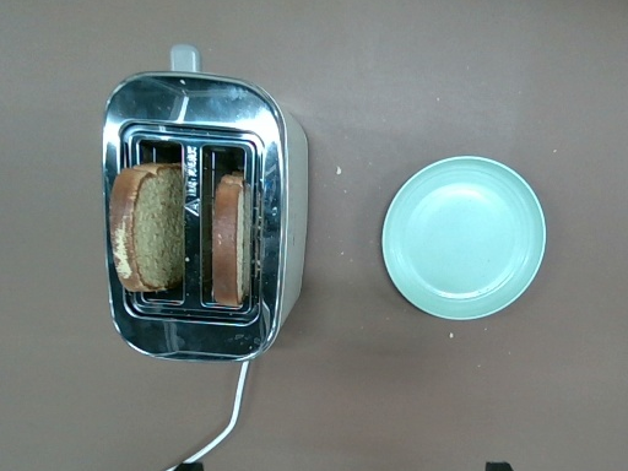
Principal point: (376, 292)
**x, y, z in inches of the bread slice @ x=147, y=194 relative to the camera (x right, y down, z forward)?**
(-7.1, -3.0, 14.7)

